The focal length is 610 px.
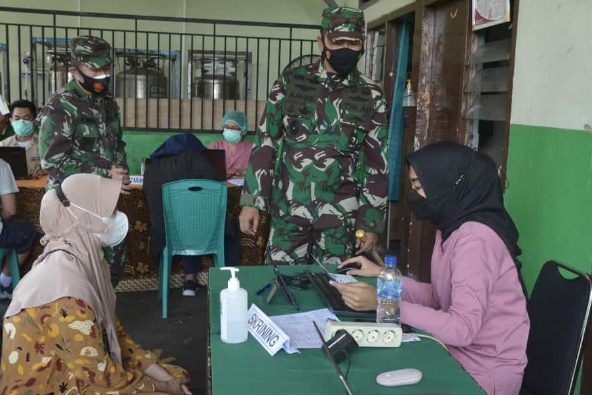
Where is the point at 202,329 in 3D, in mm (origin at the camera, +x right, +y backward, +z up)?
(-543, -3549, -770)

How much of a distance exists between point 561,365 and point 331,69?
1561mm

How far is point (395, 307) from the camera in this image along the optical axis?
154cm

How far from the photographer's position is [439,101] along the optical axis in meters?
4.11

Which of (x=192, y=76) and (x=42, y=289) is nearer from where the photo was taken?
(x=42, y=289)

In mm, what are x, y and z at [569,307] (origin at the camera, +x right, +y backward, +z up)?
(742, -1643, -298)

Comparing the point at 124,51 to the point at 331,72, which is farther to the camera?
the point at 124,51

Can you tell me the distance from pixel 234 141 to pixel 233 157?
15 centimetres

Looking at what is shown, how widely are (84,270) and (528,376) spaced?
1.29 metres

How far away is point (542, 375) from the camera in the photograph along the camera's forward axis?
170 cm

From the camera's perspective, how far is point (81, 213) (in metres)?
1.75

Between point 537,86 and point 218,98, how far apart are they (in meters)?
5.59

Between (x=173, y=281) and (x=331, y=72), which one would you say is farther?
(x=173, y=281)

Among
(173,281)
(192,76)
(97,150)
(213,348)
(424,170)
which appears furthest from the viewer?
(192,76)

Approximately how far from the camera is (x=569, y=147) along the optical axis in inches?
97.1

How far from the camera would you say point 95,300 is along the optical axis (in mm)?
1562

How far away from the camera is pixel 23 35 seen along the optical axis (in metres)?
8.00

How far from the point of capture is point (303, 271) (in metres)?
2.08

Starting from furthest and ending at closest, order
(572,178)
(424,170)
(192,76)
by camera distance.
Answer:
1. (192,76)
2. (572,178)
3. (424,170)

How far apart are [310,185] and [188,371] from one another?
1.12 meters

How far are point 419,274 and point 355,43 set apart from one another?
211 centimetres

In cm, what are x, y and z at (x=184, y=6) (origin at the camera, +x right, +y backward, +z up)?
(-148, -808, 254)

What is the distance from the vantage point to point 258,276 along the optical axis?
2.06m
